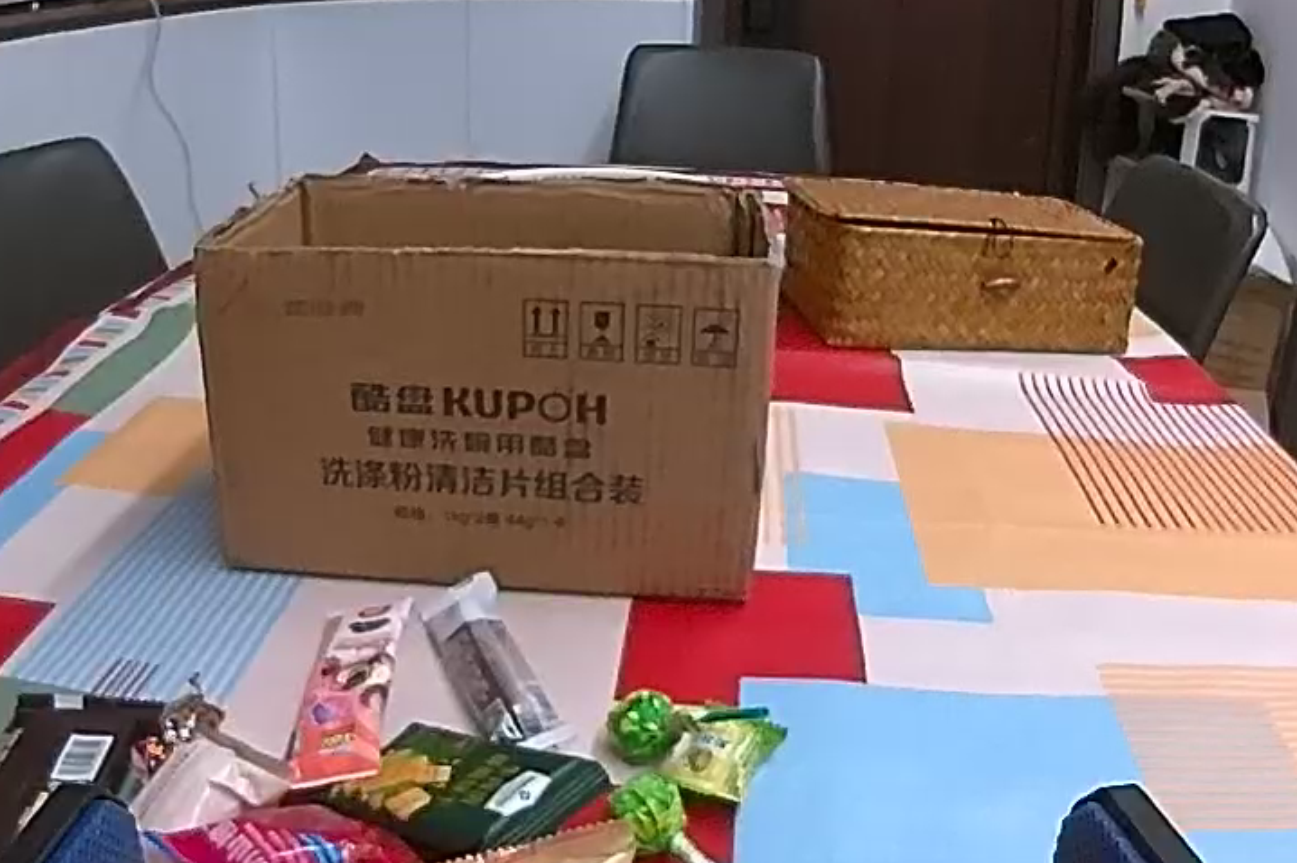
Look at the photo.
If the image were rotated 180 degrees, which side would the wicker basket at <887, 266> be on, left or right?

left

If the robot shifts sideways to the camera's right, does it go toward or away from the wicker basket at <887, 266>?

toward

